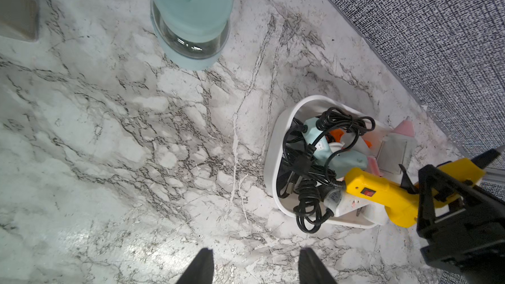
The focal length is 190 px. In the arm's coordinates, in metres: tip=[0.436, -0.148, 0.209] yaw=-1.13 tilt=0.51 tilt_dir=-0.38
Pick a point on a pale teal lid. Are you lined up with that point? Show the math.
Pale teal lid: at (193, 0)
Where the gripper would land: (201, 169)
Offset right in the picture ≈ -0.015 m
Offset up in the picture ≈ 0.154 m
Picture right, in the arm's axes = (cos(yaw), sin(yaw)) = (cos(-1.13), sin(-1.13)) = (0.427, -0.904)
Picture up, in the arm's axes = (-sin(yaw), cos(yaw)) = (0.904, 0.427)
Move = offset right * picture right + offset up * picture up = -0.015 * (0.427, -0.904) + 0.154 * (0.904, 0.427) = (0.133, 0.079) m
Target = tip + move = (0.436, -0.148) + (0.133, 0.079) = (0.569, -0.069) m
Length of the move = sqrt(0.133^2 + 0.079^2) = 0.155 m
Lined up (within 0.02 m)? 0.155 >= 0.02, so no
